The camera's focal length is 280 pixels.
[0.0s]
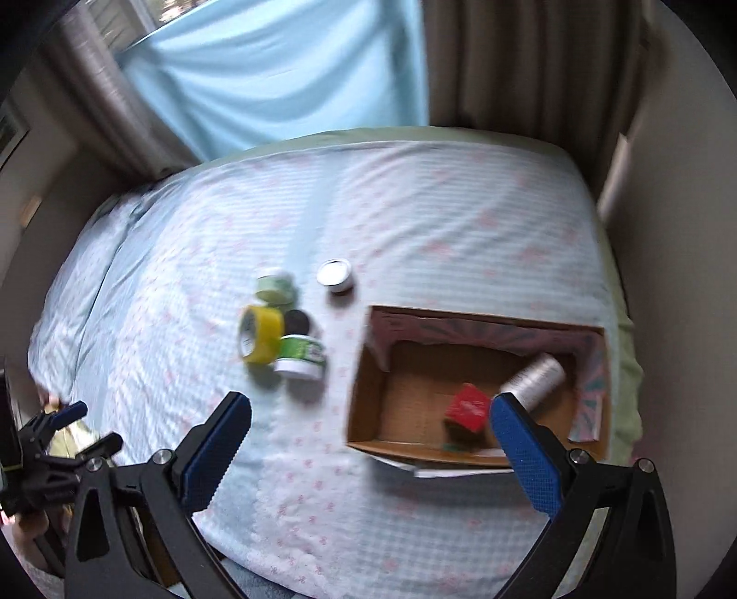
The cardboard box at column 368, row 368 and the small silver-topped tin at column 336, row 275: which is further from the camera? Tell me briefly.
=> Farther: the small silver-topped tin
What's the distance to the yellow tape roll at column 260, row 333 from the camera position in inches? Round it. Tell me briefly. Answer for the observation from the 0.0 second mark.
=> Estimated at 16 inches.
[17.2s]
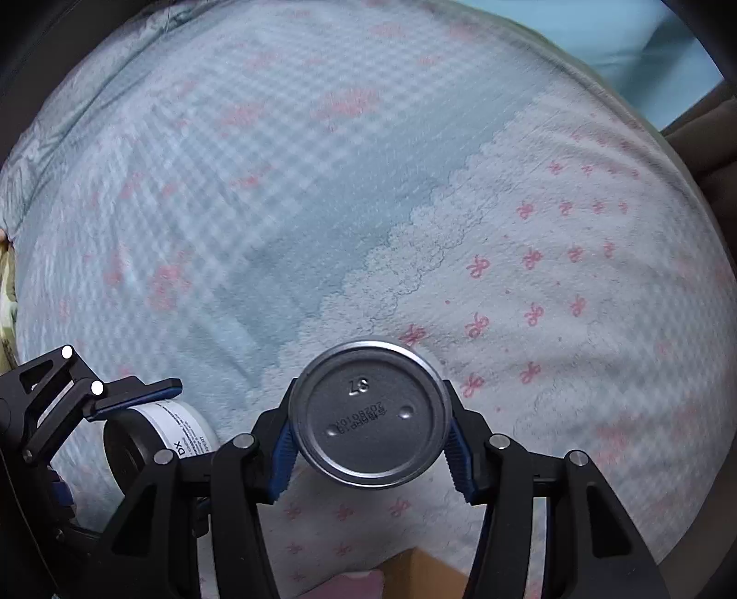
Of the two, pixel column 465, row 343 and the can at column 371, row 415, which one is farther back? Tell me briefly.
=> That's pixel column 465, row 343.
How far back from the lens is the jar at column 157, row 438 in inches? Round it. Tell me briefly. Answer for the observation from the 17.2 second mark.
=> Looks like 4 inches.
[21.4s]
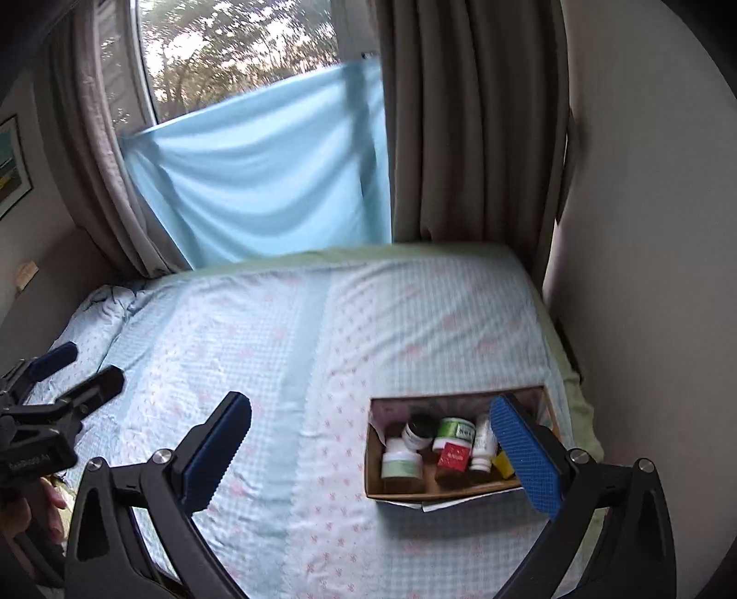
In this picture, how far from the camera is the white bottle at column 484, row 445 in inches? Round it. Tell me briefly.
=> 16 inches or so.
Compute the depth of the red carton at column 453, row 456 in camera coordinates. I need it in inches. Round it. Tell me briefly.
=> Around 14 inches.
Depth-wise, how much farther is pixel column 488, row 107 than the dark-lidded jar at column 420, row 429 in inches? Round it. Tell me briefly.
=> 5 inches.
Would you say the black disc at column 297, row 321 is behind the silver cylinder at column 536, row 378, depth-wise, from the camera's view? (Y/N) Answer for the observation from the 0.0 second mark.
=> Y
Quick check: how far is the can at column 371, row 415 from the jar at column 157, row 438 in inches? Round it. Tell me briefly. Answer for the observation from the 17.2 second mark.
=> I'd say 4 inches.
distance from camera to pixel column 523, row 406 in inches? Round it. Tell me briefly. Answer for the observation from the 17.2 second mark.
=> The depth is 6 inches.
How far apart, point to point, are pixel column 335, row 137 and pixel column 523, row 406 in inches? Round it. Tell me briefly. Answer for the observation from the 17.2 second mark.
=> My estimate is 9 inches.
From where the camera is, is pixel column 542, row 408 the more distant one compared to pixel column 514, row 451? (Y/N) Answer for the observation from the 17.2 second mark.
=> Y
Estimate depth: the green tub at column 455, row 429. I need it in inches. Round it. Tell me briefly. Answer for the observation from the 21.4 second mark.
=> Around 17 inches.
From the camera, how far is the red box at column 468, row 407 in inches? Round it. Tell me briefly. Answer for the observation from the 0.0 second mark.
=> I'd estimate 11 inches.
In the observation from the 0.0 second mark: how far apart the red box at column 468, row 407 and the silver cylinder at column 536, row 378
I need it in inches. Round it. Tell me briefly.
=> About 5 inches apart.
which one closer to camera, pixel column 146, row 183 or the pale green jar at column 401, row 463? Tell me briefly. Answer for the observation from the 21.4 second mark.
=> I'd say the pale green jar at column 401, row 463.
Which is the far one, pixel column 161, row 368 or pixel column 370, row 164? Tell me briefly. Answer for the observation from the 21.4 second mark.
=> I think pixel column 370, row 164.
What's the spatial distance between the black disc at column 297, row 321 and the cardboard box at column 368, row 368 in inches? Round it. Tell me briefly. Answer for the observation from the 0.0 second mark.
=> About 6 inches.
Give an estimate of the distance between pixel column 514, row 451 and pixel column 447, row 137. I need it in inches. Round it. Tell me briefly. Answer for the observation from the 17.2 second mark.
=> Around 9 inches.
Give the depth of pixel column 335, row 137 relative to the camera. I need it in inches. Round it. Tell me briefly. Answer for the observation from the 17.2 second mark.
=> Roughly 8 inches from the viewpoint.
